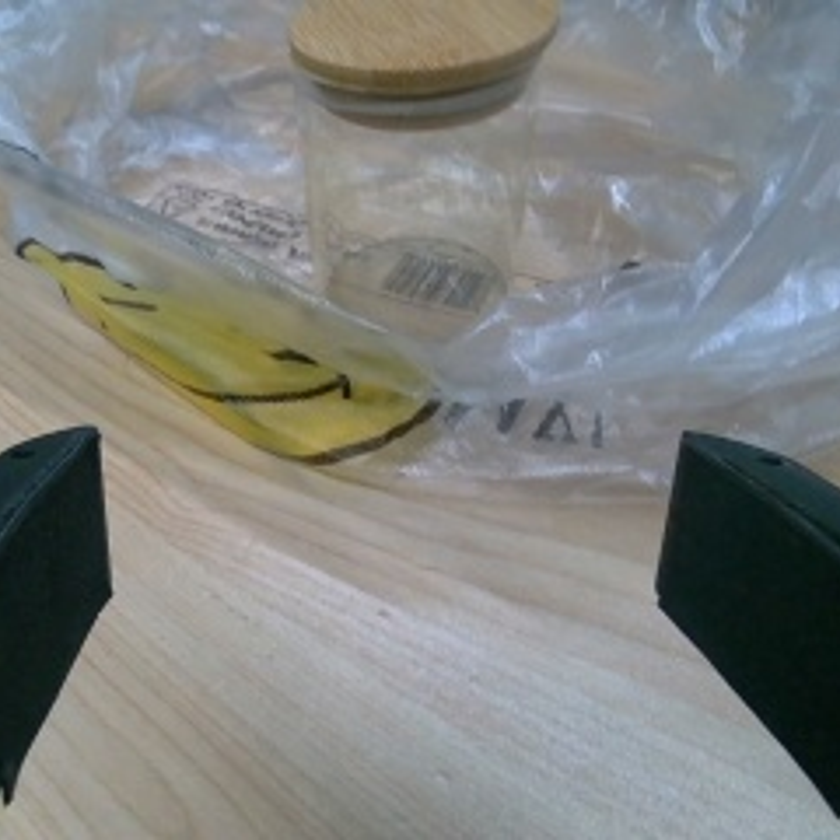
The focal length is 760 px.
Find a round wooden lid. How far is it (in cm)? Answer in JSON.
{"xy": [425, 36], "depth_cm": 17.9}
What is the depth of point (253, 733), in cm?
16.1
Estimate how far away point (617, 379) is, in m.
0.159
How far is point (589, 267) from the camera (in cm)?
25.2
